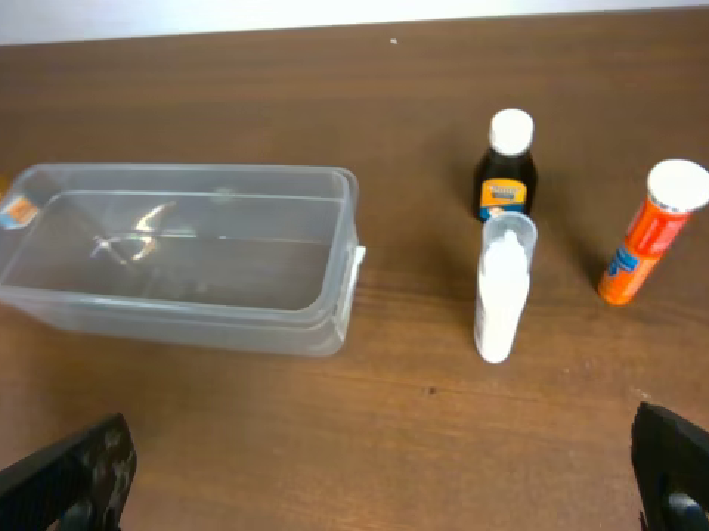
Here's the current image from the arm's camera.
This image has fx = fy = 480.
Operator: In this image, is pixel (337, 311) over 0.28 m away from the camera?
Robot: yep
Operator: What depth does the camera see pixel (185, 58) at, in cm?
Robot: 67.9 cm
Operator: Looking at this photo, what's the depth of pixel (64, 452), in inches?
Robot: 3.1 in
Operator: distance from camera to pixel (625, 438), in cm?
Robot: 8.7 cm
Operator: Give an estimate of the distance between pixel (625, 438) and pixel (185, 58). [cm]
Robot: 73.5 cm
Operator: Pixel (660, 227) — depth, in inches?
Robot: 11.7 in
